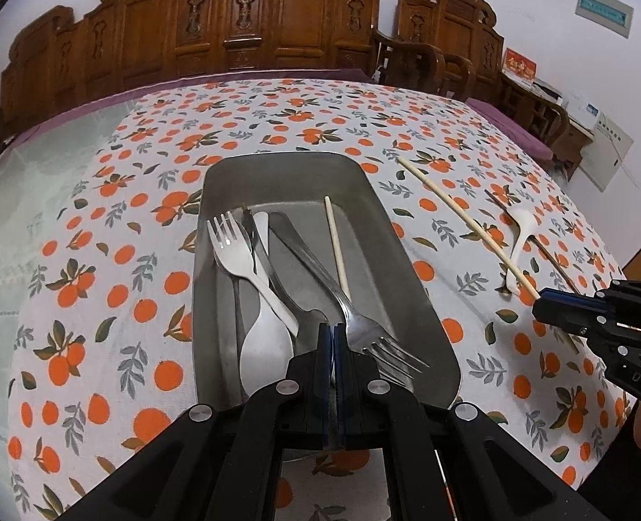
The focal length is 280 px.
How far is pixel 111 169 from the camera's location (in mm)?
278

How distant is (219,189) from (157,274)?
85 mm

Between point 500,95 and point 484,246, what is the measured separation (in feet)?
5.092

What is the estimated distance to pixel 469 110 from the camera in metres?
0.609

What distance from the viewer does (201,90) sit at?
0.467 meters

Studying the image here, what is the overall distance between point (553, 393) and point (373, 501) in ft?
0.580

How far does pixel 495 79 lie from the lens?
113.2 centimetres

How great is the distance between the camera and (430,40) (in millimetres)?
995

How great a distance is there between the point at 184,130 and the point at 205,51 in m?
0.916

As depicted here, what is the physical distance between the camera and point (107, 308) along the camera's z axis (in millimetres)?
168

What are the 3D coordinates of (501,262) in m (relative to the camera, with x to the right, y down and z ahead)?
(0.186, 0.002, 0.244)

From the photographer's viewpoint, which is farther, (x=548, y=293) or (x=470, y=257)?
(x=470, y=257)

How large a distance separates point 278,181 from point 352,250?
8.8 centimetres

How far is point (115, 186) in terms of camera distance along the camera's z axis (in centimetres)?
25.4

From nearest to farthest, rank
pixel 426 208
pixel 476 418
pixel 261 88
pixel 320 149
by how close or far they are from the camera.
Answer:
pixel 476 418, pixel 426 208, pixel 320 149, pixel 261 88

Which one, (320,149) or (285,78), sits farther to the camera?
(285,78)

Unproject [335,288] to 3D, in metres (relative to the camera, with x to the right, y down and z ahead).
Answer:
(0.011, 0.020, 0.196)

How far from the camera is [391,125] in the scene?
41.3 cm

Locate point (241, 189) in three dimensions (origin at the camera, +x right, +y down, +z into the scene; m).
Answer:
(-0.069, -0.061, 0.229)

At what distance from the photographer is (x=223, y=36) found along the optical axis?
0.841 m

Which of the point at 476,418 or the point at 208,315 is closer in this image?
the point at 476,418

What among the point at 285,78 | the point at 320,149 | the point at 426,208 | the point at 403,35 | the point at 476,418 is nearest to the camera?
the point at 476,418

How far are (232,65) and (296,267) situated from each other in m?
1.164
